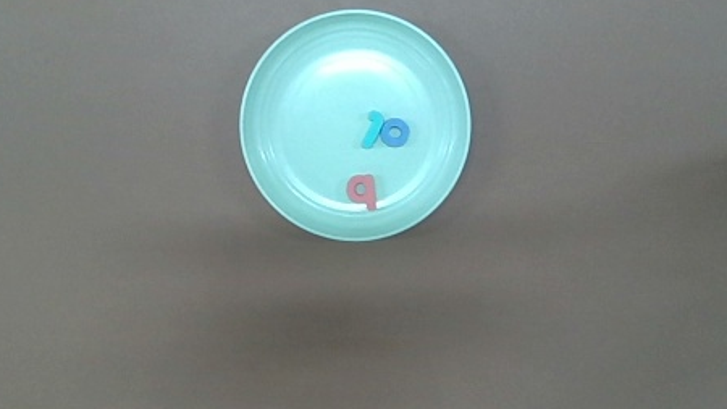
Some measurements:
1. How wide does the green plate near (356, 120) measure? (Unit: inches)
8
